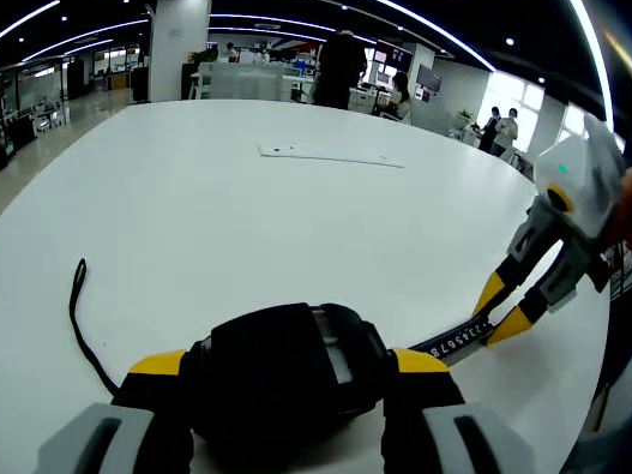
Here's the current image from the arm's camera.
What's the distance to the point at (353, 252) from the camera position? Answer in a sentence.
The point at (353, 252) sits 9.6 in from the camera.
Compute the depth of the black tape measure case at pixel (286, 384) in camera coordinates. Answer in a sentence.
The distance from the camera to the black tape measure case at pixel (286, 384) is 2.8 in.
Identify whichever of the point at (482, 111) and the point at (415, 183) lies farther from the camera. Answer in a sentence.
As for the point at (482, 111) and the point at (415, 183), the farther away is the point at (482, 111).
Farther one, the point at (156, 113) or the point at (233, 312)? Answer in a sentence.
Between the point at (156, 113) and the point at (233, 312), the greater distance from the camera belongs to the point at (156, 113).
